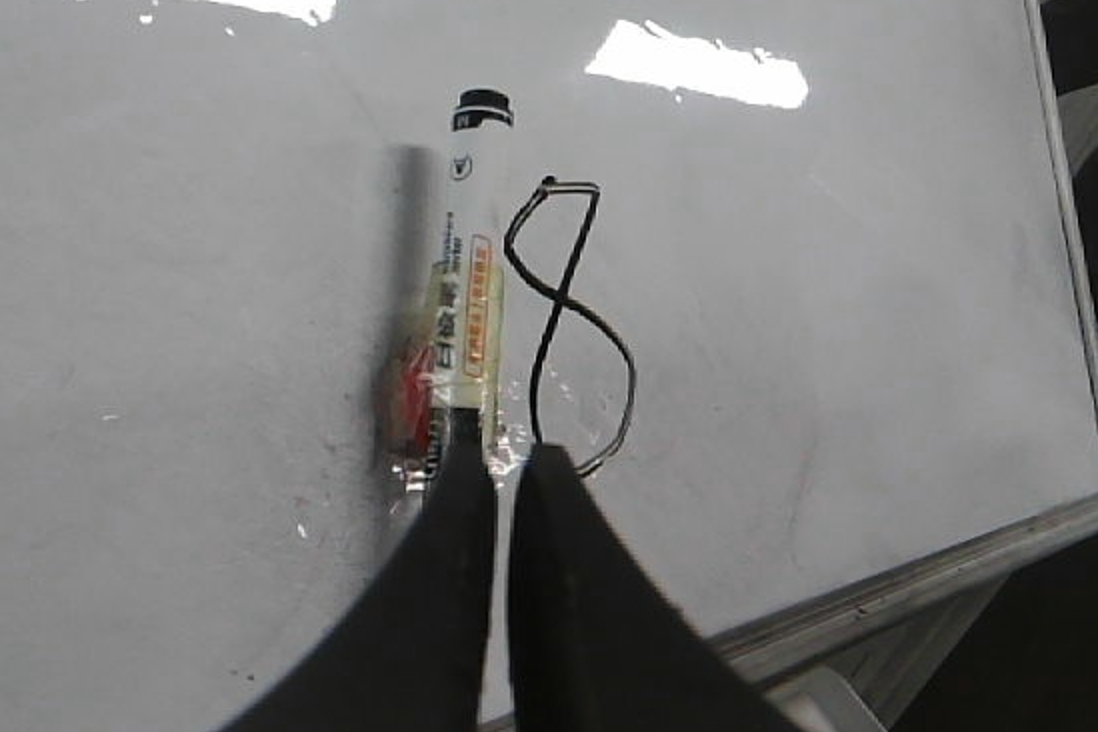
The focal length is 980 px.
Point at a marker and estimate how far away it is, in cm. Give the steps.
Location: (463, 345)
Endpoints: (436, 280), (500, 284)
Apparent size = √((500 − 436)² + (284 − 280)²) = 64 px
Actual size ≈ 1.5 cm
Distance = focal length × actual size ÷ apparent size = 980 × 1.5 ÷ 64 = 23.0 cm
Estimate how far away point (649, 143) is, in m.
0.333
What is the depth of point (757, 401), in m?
0.353
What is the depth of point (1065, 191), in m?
0.623
